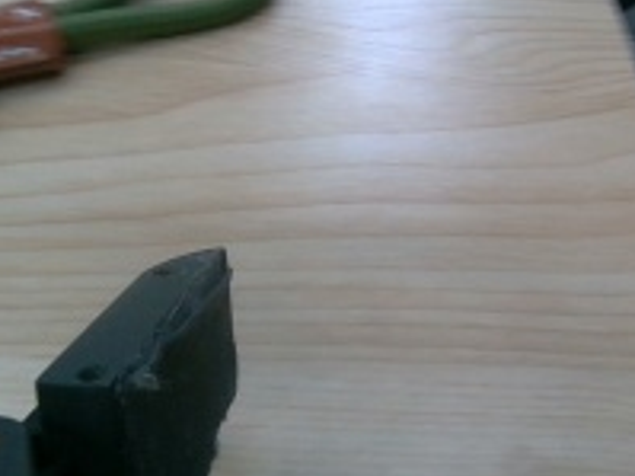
* **the surface at (560, 474)/the surface at (620, 209) farther from lens:** The surface at (620, 209)
* **the surface at (524, 71)/the surface at (451, 263) farther from lens:** The surface at (524, 71)
* **the surface at (285, 94)/the surface at (90, 228) farther from lens:** The surface at (285, 94)
* **the surface at (20, 199) z-depth:** 15.0 cm
